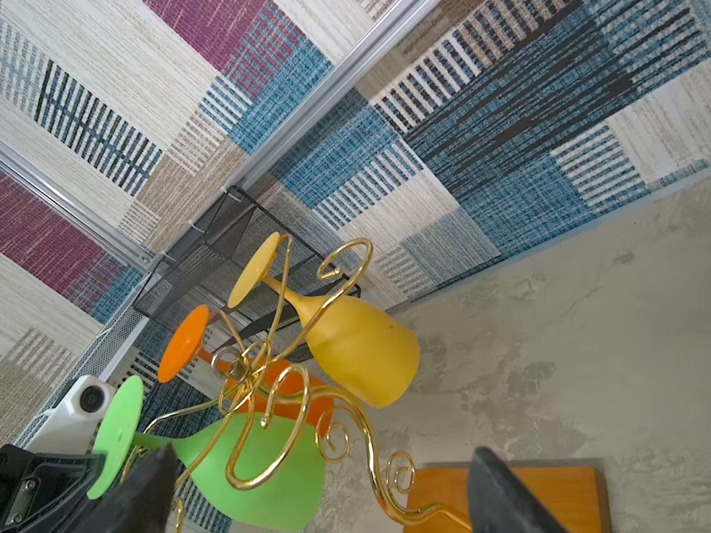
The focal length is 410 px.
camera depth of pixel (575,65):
50 centimeters
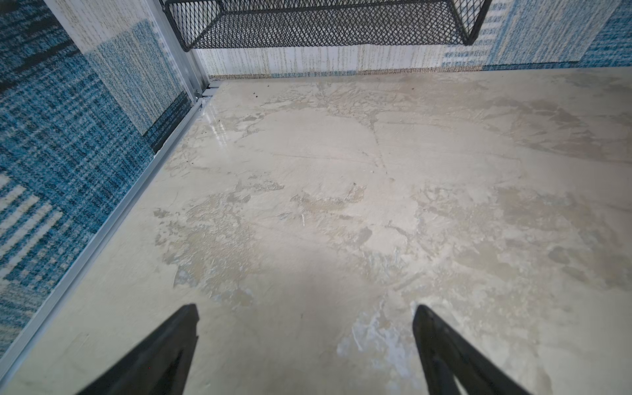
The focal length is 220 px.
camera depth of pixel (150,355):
6 centimeters
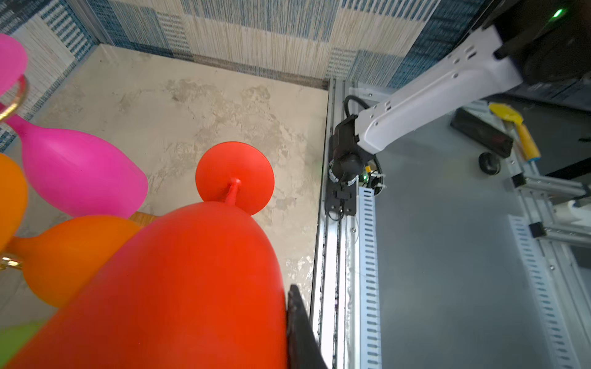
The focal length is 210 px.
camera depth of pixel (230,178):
19 centimeters
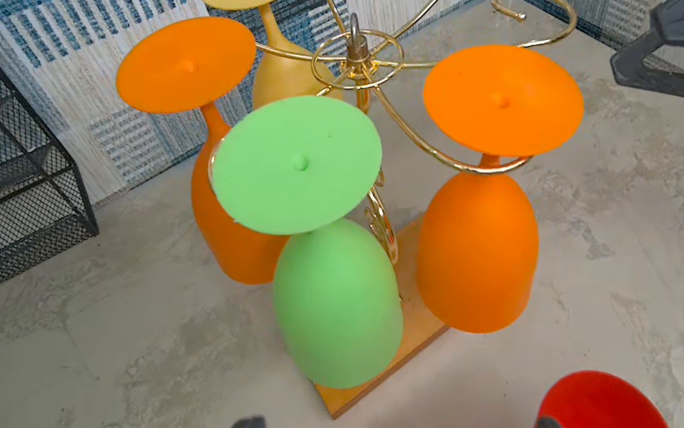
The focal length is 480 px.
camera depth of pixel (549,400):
31 centimeters
